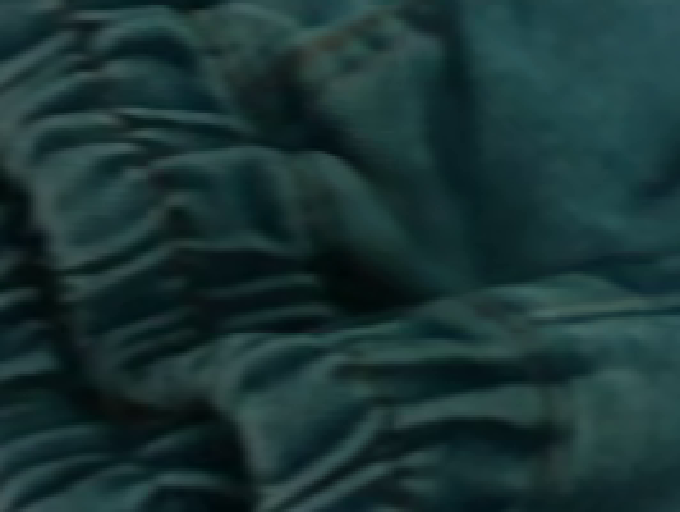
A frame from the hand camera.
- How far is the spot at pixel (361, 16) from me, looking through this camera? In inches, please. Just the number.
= 10
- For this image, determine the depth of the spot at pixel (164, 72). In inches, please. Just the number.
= 9
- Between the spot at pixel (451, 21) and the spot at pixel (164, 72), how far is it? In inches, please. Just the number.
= 2
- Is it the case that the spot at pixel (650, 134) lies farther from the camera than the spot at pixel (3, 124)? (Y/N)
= Y
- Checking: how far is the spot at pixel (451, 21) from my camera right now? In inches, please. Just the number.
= 11
